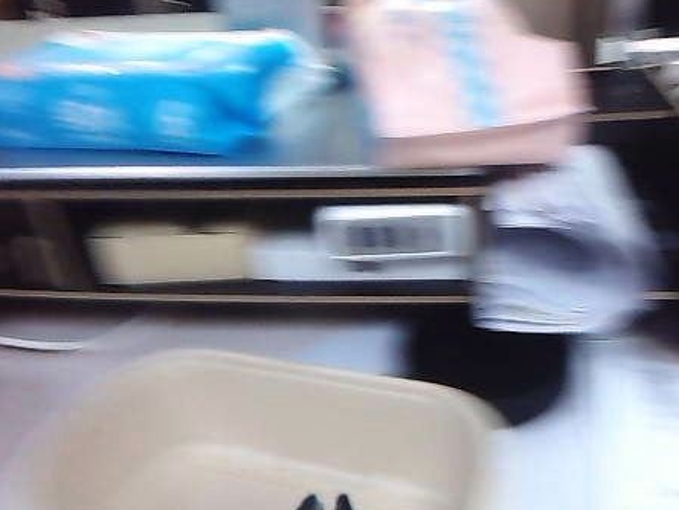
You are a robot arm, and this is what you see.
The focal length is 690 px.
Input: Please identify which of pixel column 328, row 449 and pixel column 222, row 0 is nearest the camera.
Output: pixel column 328, row 449
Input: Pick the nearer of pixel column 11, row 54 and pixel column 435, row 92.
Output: pixel column 435, row 92
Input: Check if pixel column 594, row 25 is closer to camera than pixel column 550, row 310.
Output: no
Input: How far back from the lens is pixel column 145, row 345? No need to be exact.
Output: 455mm
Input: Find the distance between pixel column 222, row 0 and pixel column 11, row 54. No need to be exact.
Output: 244mm
